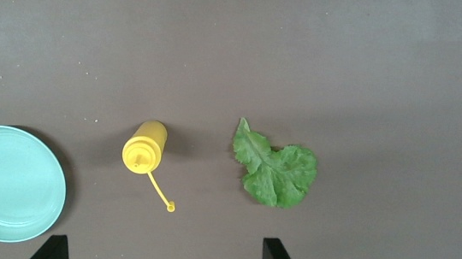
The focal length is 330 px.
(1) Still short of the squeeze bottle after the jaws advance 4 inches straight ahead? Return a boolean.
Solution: True
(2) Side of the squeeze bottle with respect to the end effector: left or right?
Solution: From what I can see, left.
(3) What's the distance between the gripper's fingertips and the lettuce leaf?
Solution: 16.2 inches, roughly.
